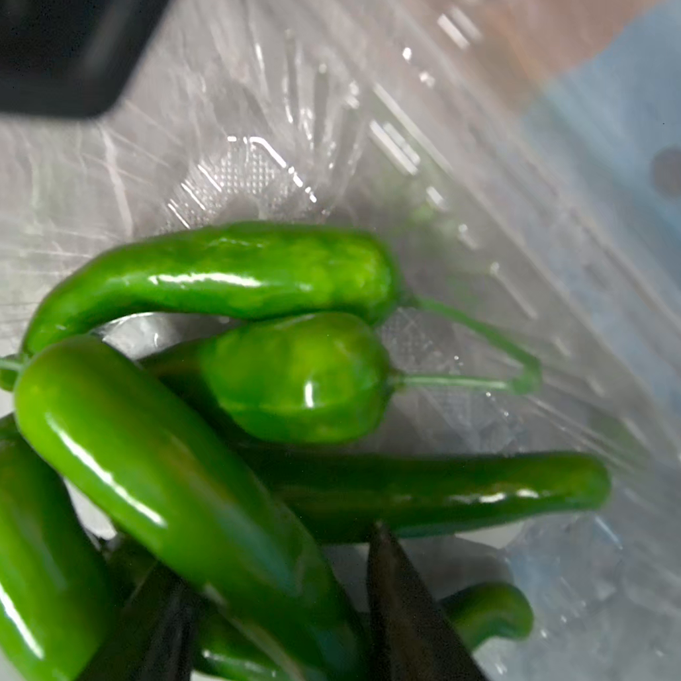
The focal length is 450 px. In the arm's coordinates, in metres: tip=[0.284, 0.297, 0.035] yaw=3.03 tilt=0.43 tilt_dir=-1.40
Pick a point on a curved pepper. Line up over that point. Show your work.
Curved pepper: pixel (19, 552)
Going straight down, the gripper lands at: (284, 552)
Offset right in the picture ≈ -0.053 m
Offset up in the picture ≈ 0.001 m
Picture right, in the arm's axes = (cos(yaw), sin(yaw)) = (cos(3.03), sin(3.03)) = (-0.994, 0.111)
Picture up, in the arm's axes = (-sin(yaw), cos(yaw)) = (-0.111, -0.994)
Move = offset right × picture right + offset up × picture up = -0.053 × (-0.994, 0.111) + 0.001 × (-0.111, -0.994) = (0.053, -0.007) m
Goal = tip + move = (0.284, 0.297) + (0.053, -0.007) = (0.337, 0.290) m
Distance to move = √(0.053² + (-0.007)²) = 0.053 m
Lined up already (within 0.02 m)? 0.053 ≥ 0.02, so no
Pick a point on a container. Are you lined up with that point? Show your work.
Container: pixel (332, 87)
Going straight down, the gripper lands at: (284, 552)
Offset right in the picture ≈ 0.008 m
Offset up in the picture ≈ 0.098 m
Picture right, in the arm's axes = (cos(yaw), sin(yaw)) = (cos(3.03), sin(3.03)) = (-0.994, 0.111)
Picture up, in the arm's axes = (-sin(yaw), cos(yaw)) = (-0.111, -0.994)
Move = offset right × picture right + offset up × picture up = 0.008 × (-0.994, 0.111) + 0.098 × (-0.111, -0.994) = (-0.019, -0.097) m
Goal = tip + move = (0.284, 0.297) + (-0.019, -0.097) = (0.265, 0.200) m
Distance to move = √((-0.019)² + (-0.097)²) = 0.099 m
Lined up (within 0.02 m)? 0.099 ≥ 0.02, so no
